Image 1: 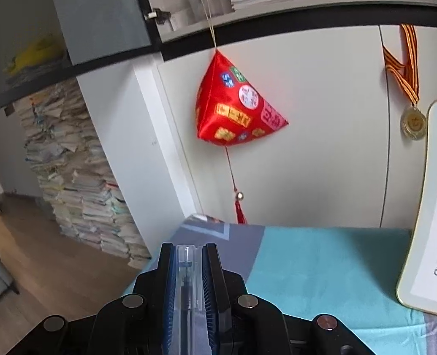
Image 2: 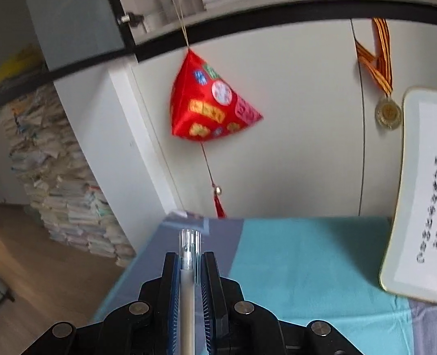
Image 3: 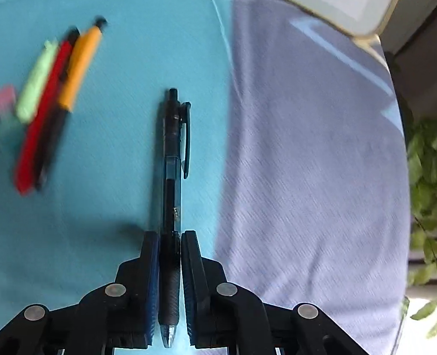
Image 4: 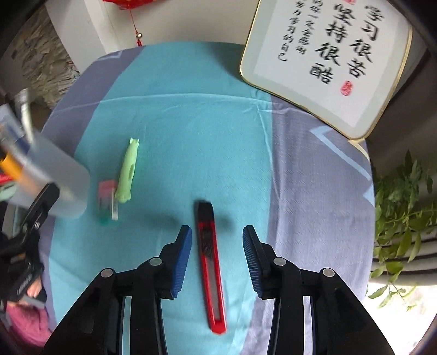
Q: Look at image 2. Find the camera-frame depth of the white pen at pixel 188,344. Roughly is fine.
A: approx. 0.11 meters
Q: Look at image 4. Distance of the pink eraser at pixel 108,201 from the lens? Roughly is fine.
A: approx. 0.14 meters
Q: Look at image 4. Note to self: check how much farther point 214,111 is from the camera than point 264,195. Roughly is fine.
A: approx. 0.03 meters
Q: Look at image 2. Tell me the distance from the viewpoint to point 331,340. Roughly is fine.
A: approx. 0.06 meters
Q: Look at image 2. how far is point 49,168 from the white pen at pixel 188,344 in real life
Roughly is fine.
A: approx. 1.18 meters
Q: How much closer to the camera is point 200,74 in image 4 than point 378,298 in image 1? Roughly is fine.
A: 0.06 meters
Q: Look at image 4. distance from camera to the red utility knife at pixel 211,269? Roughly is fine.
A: approx. 0.13 meters
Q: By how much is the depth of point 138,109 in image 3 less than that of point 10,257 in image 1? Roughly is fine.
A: 1.23 meters
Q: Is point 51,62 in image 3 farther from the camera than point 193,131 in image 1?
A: no
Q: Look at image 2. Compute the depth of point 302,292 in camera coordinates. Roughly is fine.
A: approx. 0.28 meters
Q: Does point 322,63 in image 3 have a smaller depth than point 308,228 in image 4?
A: no
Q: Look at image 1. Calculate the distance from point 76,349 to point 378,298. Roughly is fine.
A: approx. 0.33 meters
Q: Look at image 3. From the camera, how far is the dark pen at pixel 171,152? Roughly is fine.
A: approx. 0.14 meters
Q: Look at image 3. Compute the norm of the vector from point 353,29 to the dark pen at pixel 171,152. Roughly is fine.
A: approx. 0.20 meters
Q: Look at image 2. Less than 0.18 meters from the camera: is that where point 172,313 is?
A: yes
